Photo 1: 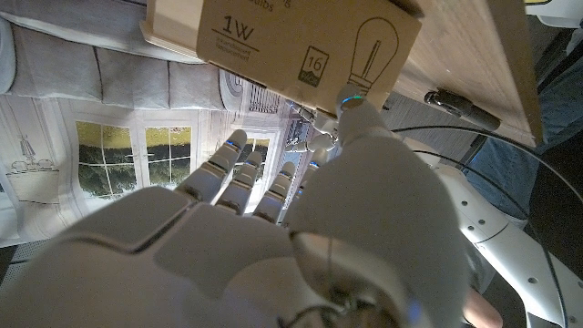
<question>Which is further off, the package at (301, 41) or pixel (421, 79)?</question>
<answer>Pixel (421, 79)</answer>
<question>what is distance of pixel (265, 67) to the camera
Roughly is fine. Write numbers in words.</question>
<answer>Fifteen centimetres</answer>
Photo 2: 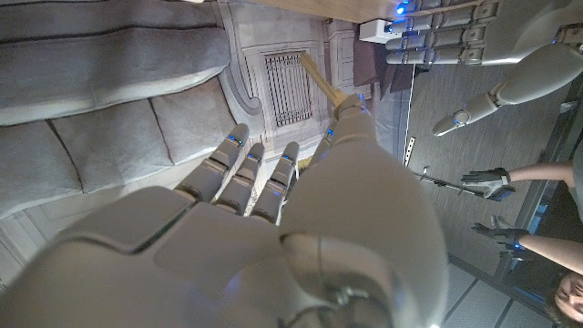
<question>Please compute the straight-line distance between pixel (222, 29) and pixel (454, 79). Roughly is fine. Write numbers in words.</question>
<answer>One hundred seventy-four centimetres</answer>
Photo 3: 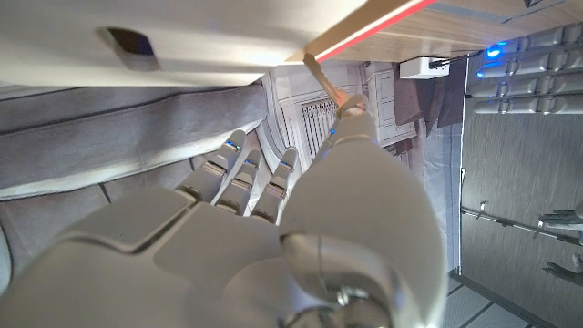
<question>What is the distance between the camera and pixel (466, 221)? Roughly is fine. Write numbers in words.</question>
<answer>One hundred sixty-two centimetres</answer>
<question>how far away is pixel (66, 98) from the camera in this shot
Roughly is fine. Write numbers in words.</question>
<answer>Thirty-seven centimetres</answer>
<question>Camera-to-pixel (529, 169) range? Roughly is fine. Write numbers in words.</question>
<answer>One hundred twenty-seven centimetres</answer>
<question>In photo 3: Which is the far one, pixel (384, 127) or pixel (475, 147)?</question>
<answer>Pixel (475, 147)</answer>
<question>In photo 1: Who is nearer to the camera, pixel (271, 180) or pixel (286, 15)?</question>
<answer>Pixel (286, 15)</answer>
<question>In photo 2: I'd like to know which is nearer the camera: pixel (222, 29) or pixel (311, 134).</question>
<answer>Pixel (222, 29)</answer>
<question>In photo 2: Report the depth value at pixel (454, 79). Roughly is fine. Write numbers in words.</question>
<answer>One hundred fifty-one centimetres</answer>
